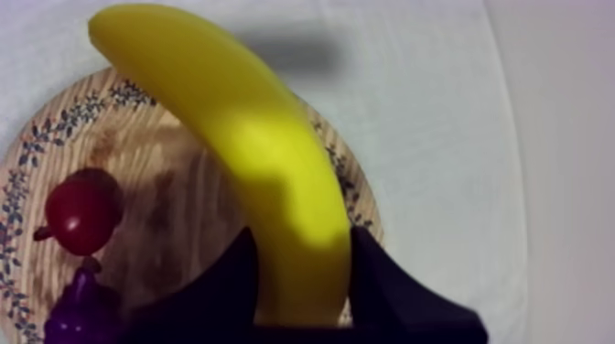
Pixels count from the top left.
Input: camera to the yellow banana located at (265, 174) longer than camera to the surface at (393, 162)? Write 1 for yes and 0 for no.
Output: 0
Input: The surface at (132, 278) or the surface at (303, 33): which one is nearer the camera?
Output: The surface at (132, 278) is the nearer one.
Input: Okay, how far behind the surface at (124, 80) does the surface at (577, 247) sit?
Output: Something like 110 mm.
